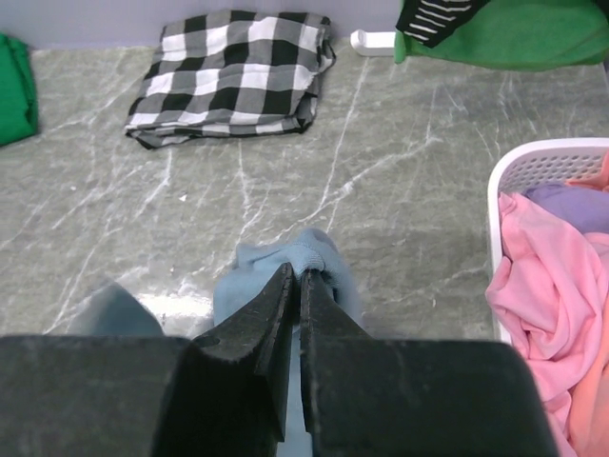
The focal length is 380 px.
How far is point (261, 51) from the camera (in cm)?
54.8
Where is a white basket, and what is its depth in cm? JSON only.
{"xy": [550, 161], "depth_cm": 42.9}
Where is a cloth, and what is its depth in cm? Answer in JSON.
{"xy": [233, 73], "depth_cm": 54.9}
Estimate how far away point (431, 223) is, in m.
0.486
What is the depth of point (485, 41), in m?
0.423
